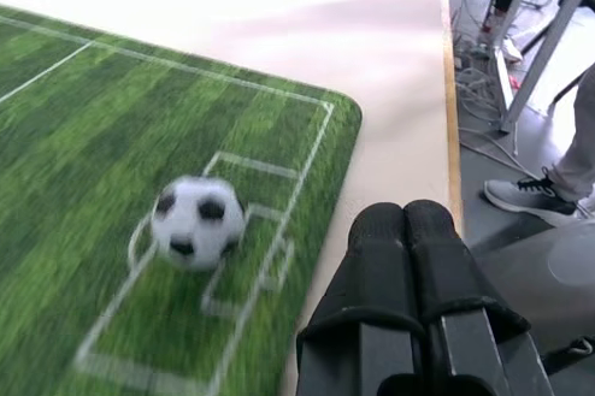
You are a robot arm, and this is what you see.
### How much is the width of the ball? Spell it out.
two centimetres

